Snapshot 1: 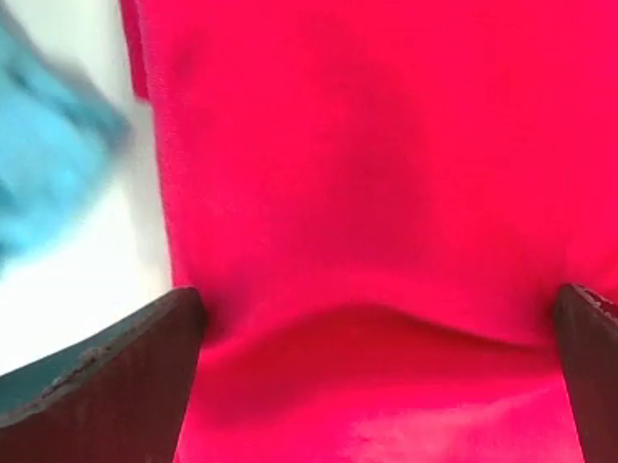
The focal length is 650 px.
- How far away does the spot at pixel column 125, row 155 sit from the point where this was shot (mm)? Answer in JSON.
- {"answer_mm": 159}
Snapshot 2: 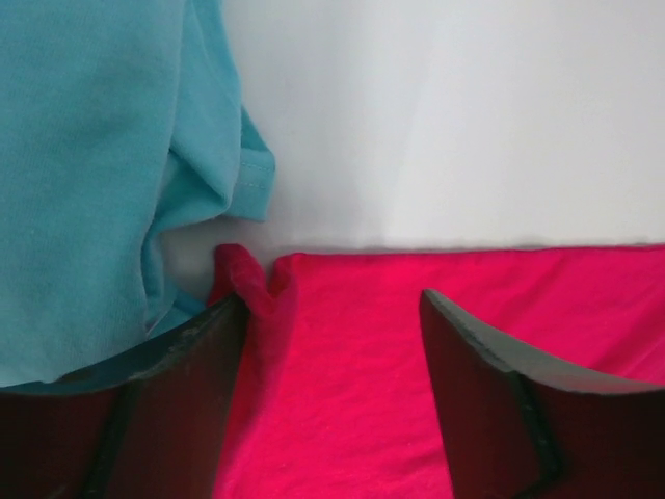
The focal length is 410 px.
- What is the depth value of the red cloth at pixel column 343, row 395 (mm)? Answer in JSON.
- {"answer_mm": 195}
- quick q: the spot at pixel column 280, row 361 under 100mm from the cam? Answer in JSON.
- {"answer": false}
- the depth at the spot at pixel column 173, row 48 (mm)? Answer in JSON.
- {"answer_mm": 101}
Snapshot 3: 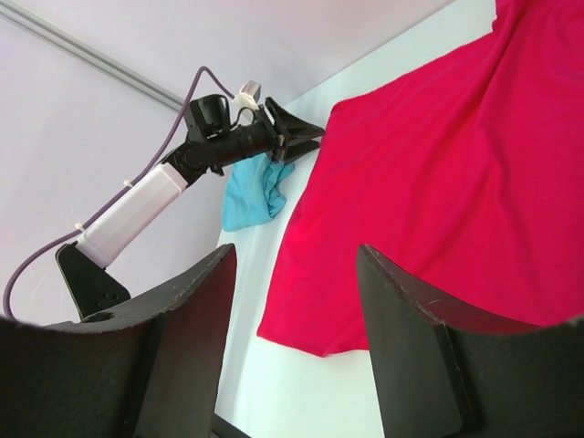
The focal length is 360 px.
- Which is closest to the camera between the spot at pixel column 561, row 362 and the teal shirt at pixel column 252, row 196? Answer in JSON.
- {"answer": "spot at pixel column 561, row 362"}
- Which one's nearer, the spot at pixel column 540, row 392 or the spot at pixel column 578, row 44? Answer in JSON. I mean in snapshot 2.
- {"answer": "spot at pixel column 540, row 392"}
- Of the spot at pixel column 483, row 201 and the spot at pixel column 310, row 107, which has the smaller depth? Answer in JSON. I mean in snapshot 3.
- {"answer": "spot at pixel column 483, row 201"}
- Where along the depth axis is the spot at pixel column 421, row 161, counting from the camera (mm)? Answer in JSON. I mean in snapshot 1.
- {"answer_mm": 139}
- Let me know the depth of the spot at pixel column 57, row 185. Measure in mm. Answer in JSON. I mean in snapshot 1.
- {"answer_mm": 159}
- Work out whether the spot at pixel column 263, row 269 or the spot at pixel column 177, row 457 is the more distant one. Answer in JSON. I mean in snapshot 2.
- {"answer": "spot at pixel column 263, row 269"}
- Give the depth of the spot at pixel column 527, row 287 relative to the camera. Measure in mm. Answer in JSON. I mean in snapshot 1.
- {"answer_mm": 143}
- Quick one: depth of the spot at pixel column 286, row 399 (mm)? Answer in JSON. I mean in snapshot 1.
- {"answer_mm": 154}
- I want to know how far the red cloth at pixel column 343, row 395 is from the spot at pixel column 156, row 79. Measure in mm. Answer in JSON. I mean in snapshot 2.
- {"answer_mm": 155}
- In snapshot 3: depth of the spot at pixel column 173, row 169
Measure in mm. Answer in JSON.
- {"answer_mm": 550}
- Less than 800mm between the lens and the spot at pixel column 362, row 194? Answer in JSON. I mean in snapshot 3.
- {"answer": true}
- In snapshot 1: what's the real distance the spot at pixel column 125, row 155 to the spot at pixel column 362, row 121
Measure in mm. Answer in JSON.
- {"answer_mm": 59}
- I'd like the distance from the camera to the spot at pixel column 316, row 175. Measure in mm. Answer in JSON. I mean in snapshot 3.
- {"answer_mm": 681}
